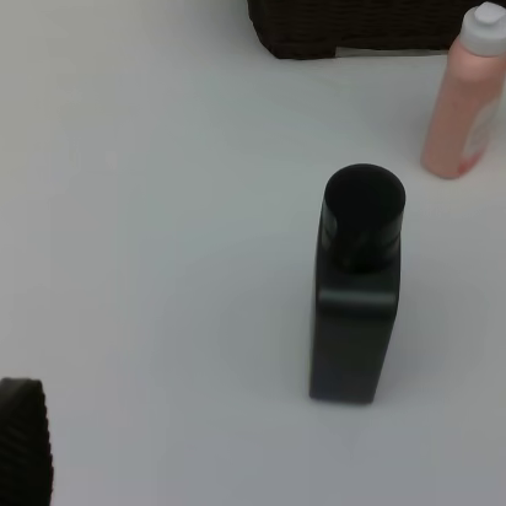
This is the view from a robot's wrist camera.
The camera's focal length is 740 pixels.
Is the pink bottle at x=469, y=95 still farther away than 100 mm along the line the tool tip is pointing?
Yes
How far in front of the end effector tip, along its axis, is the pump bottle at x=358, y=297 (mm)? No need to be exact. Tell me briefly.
The approach depth from the fingertips to the pump bottle at x=358, y=297 is about 154 mm.
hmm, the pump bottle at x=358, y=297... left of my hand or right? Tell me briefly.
Relative to the gripper, the pump bottle at x=358, y=297 is on the right.
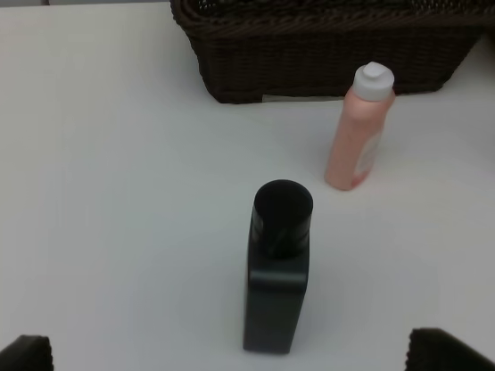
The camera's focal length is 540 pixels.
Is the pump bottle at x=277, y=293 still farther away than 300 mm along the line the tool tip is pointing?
No
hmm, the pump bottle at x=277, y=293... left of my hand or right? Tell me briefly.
Relative to the gripper, the pump bottle at x=277, y=293 is on the right.
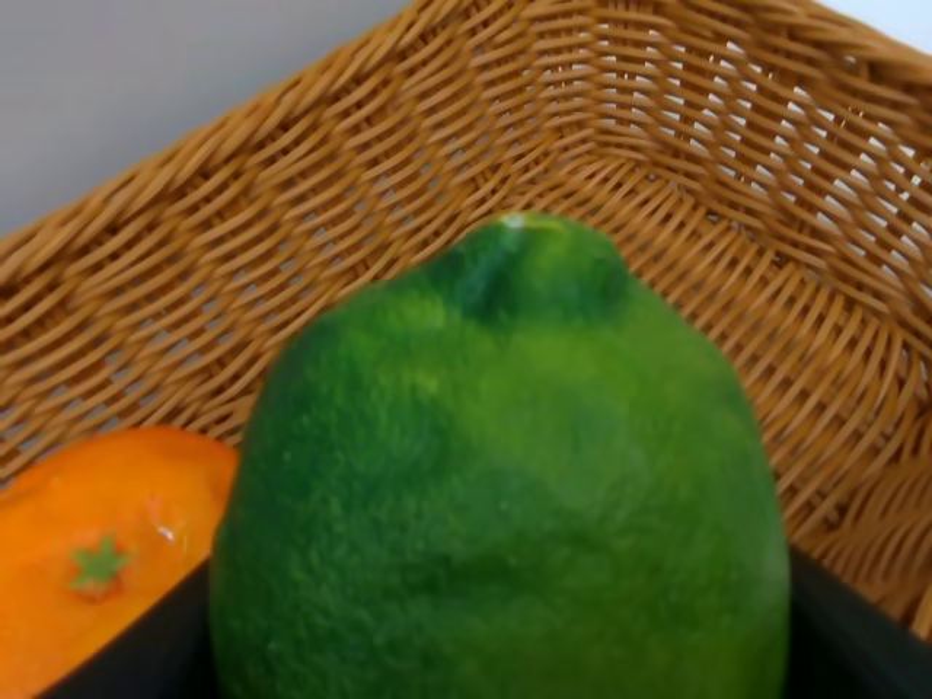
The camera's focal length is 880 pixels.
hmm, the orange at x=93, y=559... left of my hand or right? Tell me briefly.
Relative to the gripper, the orange at x=93, y=559 is on the left.
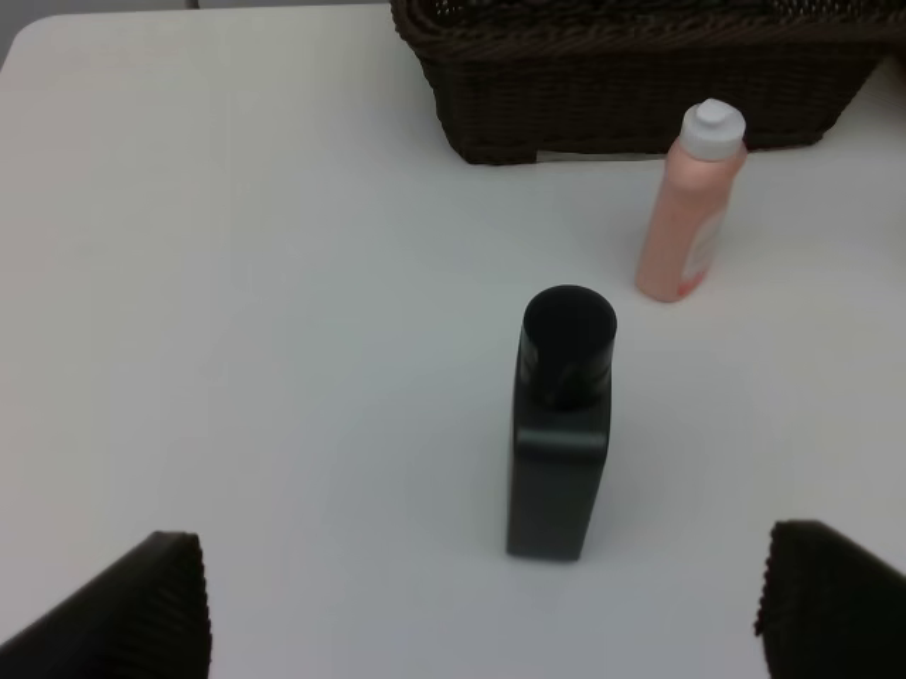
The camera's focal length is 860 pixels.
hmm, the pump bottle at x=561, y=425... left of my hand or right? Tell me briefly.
Relative to the gripper, the pump bottle at x=561, y=425 is on the right.
